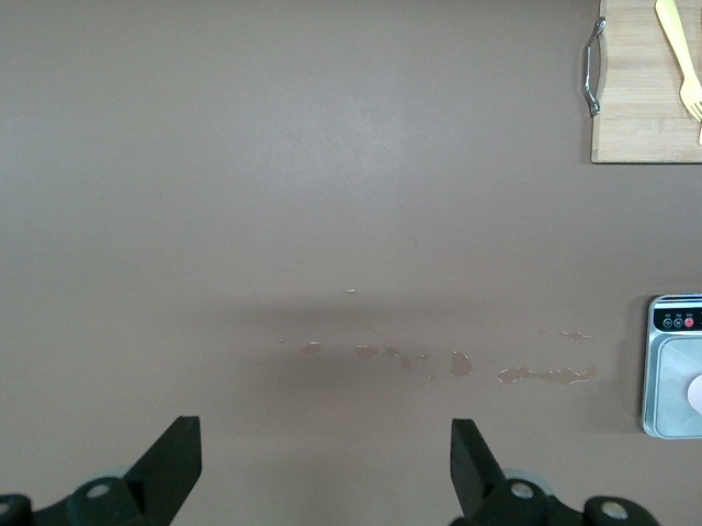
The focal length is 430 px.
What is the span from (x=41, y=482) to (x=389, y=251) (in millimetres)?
599

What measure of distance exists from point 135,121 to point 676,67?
696mm

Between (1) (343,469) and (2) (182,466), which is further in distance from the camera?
(1) (343,469)

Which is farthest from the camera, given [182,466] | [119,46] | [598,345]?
[598,345]

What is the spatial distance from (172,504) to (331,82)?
0.52m

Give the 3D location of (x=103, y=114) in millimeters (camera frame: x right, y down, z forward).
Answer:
(-323, -198, 543)

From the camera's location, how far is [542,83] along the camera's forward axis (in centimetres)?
54.4

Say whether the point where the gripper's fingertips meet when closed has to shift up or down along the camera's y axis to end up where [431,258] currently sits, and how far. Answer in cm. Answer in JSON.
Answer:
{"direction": "up", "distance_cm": 7.5}

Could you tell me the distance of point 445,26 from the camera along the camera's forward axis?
1.751 feet

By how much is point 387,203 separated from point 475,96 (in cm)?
17.6

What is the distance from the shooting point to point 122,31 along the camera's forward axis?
53.0cm

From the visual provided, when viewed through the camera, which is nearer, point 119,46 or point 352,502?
point 119,46

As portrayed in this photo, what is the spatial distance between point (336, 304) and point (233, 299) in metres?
0.14

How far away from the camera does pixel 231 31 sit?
53.1 cm

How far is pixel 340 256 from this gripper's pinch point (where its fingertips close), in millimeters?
413

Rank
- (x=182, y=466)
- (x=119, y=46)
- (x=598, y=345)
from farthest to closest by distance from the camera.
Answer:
(x=598, y=345)
(x=119, y=46)
(x=182, y=466)

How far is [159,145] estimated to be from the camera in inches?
21.59

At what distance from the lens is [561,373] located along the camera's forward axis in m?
0.59

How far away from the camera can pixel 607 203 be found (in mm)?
564

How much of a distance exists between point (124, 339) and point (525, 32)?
0.67m

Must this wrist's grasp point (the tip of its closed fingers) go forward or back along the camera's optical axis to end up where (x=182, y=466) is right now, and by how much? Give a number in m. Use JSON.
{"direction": "back", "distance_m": 0.028}

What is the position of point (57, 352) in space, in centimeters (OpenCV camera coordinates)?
(-41.1, 11.7, 58.3)

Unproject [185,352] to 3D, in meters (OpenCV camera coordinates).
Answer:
(-0.233, 0.117, 0.585)

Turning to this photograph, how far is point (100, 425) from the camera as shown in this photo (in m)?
0.60

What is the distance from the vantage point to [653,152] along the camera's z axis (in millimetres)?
551

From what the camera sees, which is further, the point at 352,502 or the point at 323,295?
the point at 352,502

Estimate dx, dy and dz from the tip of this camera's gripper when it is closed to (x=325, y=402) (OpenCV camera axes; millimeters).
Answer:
(-31, 127, 432)
